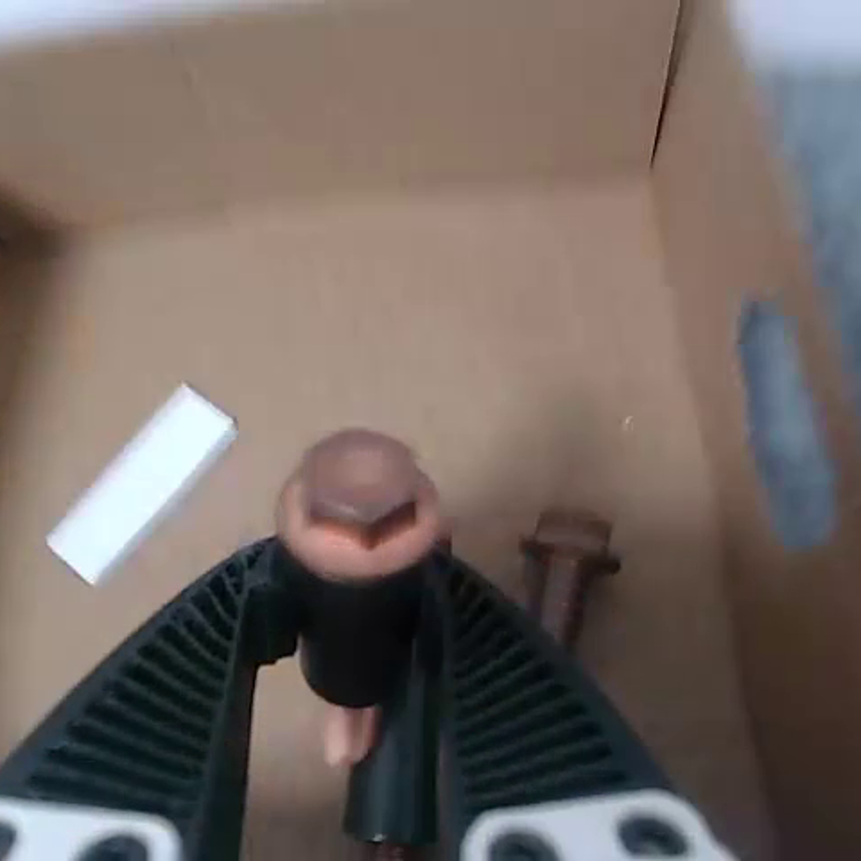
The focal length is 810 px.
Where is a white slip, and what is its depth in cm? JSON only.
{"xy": [144, 487], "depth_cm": 20.1}
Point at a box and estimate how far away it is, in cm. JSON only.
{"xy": [348, 108], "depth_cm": 20.1}
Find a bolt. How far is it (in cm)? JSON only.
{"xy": [356, 512], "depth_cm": 10.2}
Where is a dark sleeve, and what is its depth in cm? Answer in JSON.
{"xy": [348, 655], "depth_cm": 12.0}
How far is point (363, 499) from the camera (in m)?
0.103
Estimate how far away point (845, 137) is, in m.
0.222
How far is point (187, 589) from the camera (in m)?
0.114
